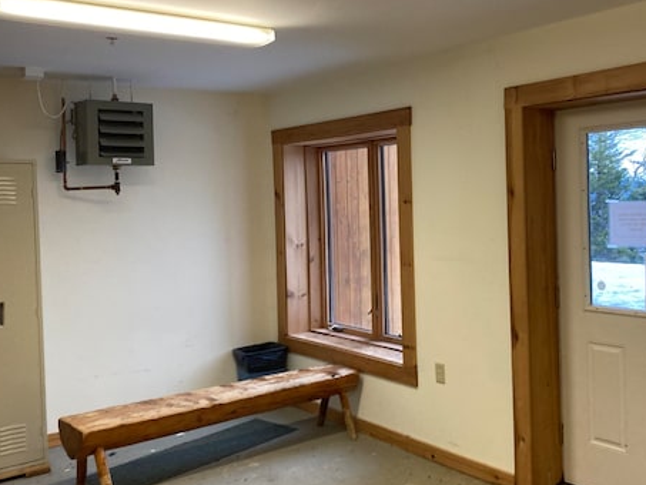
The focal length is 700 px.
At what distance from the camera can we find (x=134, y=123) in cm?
453

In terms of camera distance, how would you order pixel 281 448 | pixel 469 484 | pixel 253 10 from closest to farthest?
pixel 253 10 < pixel 469 484 < pixel 281 448

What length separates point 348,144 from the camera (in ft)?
16.2

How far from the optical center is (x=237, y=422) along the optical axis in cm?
486

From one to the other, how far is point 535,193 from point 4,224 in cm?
286

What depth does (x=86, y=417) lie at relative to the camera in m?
3.80

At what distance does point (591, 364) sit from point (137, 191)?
10.1ft

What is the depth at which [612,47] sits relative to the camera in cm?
295

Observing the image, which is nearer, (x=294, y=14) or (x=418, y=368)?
(x=294, y=14)

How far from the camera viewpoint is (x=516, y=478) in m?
3.50

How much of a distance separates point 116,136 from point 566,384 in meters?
3.03

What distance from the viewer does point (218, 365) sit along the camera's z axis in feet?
17.2

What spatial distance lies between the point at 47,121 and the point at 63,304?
1.15m

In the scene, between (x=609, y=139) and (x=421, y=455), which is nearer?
(x=609, y=139)

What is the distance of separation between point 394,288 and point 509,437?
4.58 ft

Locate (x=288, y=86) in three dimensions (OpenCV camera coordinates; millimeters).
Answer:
(-235, -1082, 4866)

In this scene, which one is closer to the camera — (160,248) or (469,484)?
(469,484)

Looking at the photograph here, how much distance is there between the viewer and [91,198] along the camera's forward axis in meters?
4.68

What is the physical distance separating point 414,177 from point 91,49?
1.85 metres

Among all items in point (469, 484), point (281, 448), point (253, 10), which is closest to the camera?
point (253, 10)

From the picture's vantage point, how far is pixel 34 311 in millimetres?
4117

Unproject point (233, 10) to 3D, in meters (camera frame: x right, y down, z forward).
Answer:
(-0.37, -0.96, 2.92)

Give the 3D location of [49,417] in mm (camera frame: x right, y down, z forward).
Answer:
(-1715, 1095, 4599)
